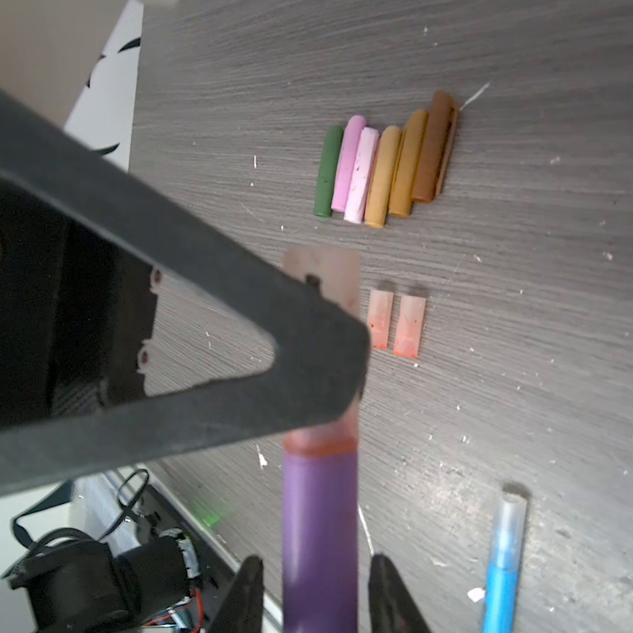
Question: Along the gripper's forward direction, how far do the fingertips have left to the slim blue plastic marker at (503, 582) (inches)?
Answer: 3.0 inches.

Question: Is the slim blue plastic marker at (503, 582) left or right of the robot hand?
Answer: Right.

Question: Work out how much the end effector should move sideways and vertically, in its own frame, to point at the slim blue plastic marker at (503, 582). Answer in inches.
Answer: Right 3.8 inches; down 4.5 inches.

